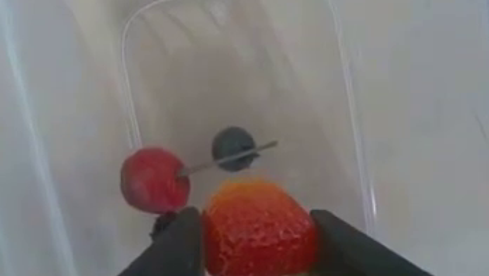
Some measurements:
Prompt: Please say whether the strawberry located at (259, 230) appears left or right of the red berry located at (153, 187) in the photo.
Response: right

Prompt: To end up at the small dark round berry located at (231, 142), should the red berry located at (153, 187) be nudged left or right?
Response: right

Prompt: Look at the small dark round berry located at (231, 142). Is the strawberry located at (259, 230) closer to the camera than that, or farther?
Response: closer

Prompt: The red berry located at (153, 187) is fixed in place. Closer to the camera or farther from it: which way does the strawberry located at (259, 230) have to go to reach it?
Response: farther

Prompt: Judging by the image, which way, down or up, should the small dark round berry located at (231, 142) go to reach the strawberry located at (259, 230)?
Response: down

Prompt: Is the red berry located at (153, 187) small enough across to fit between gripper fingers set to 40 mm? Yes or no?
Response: Yes

